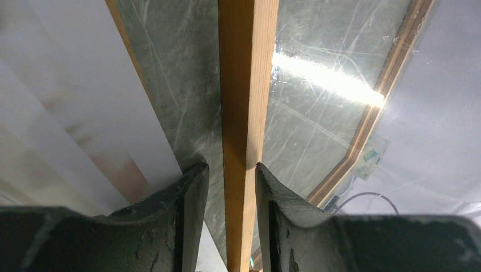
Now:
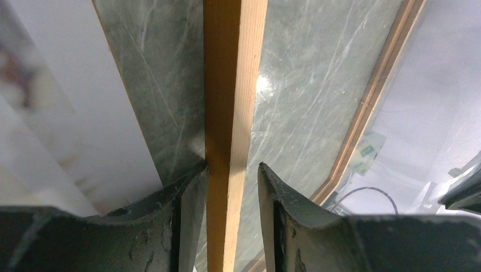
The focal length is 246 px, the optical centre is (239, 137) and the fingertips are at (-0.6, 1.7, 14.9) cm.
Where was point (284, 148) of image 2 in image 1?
[287, 144]
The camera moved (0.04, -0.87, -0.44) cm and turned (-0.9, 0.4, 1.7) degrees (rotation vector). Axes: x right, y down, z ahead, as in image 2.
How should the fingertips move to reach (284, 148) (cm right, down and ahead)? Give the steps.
In image 1: (287, 144)
Lens distortion: small
With the camera's turn undone = (287, 144) rotated by (0.9, -0.4, -1.7) degrees = (285, 139)
Parallax in y = 139 − 148 = -9 px, too small to triangulate
Depth by eye ≈ 23.8 cm
Right of the camera = (x − centre x) × depth / focal length = (284 − 239) × 23.8 / 246 = 4.4 cm
Down from the camera = (y − centre y) × depth / focal length = (148 − 137) × 23.8 / 246 = 1.1 cm
From the fingertips = (right, down, depth) − fingertips = (4.4, 1.1, 23.8) − (-0.6, 1.7, 14.9) = (5.0, -0.6, 8.9) cm
Would closing now pinch that exact spot? no
